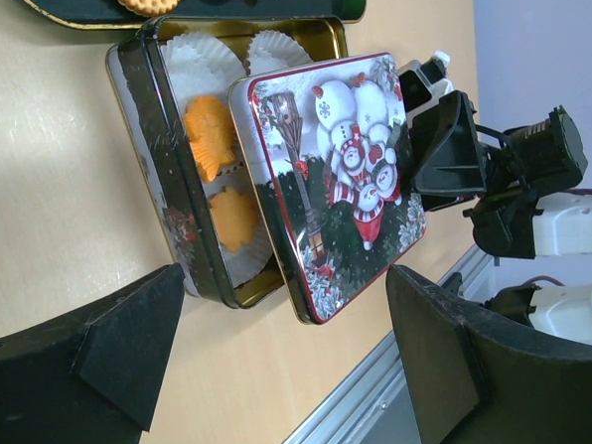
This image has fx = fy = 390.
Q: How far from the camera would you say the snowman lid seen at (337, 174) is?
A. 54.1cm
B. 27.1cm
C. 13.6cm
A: B
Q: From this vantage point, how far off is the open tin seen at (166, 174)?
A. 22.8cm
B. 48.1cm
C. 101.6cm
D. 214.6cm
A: A
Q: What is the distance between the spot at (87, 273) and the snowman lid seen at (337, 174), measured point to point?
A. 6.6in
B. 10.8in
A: A
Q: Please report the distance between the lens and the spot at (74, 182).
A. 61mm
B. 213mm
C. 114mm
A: B
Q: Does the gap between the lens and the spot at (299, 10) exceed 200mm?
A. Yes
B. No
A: A
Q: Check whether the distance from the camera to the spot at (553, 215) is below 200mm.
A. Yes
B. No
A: B
